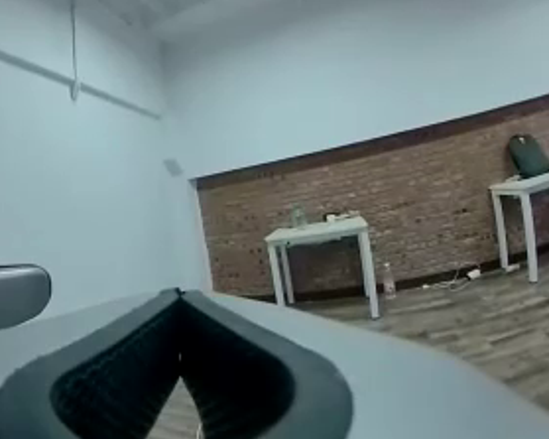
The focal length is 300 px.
1. Give me the range from the camera to point (274,79). Tell me briefly.
Estimated at 2.80 meters.
2. the depth at point (101,164)? Answer in a sentence.
That's 1.95 meters.
3. What's the camera's distance to point (24,77)? Answer in a sentence.
I'd estimate 1.24 meters.
4. What distance is point (431,87) from the camera at? Tell me briefly.
2.58 meters from the camera.
5. What's the camera's distance to point (264,115)? Tell me briefly.
Roughly 2.86 meters.
6. For this image, determine the depth of point (268,128). Answer in a sentence.
Point (268,128) sits about 2.88 meters away.
7. Work out how far point (431,56) is from the camera's viewpoint. Tell me briefly.
Depth: 2.54 meters.
